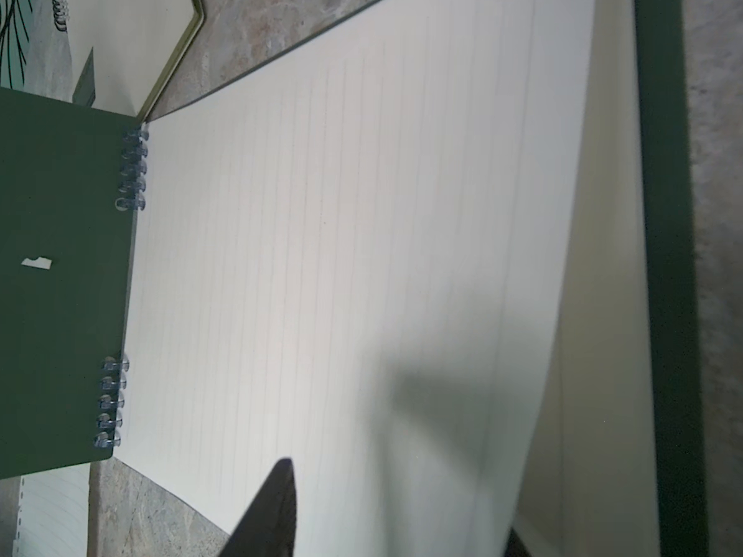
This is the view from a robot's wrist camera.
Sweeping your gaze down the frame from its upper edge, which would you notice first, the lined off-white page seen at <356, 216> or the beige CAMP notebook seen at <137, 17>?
the beige CAMP notebook
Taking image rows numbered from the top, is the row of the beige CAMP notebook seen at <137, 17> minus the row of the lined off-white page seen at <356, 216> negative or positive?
negative
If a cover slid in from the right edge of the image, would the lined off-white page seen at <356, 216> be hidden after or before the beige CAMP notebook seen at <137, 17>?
before
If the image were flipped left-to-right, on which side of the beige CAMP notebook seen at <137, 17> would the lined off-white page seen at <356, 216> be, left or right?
left
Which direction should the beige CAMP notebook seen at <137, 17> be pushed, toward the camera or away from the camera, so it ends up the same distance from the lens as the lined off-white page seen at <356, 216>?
toward the camera
